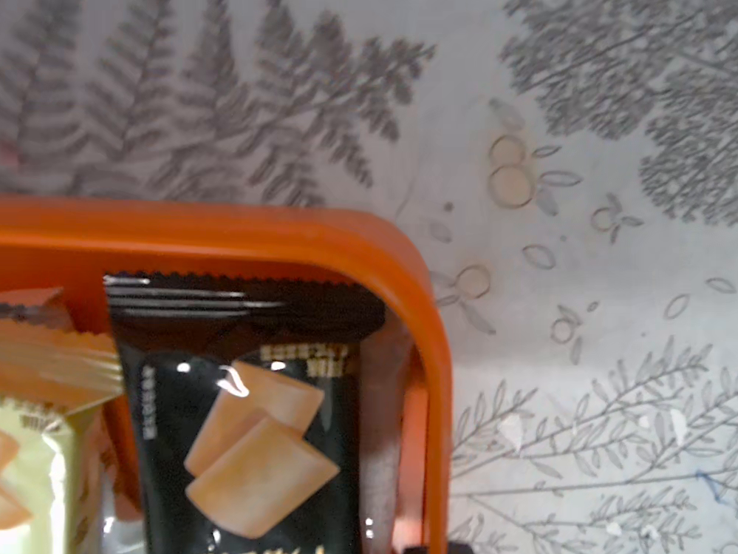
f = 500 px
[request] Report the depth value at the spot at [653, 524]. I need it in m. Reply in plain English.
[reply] Its depth is about 0.130 m.
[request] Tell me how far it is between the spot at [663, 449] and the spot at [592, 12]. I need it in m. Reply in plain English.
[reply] 0.105 m
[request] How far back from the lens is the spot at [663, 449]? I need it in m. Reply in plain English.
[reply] Approximately 0.125 m.
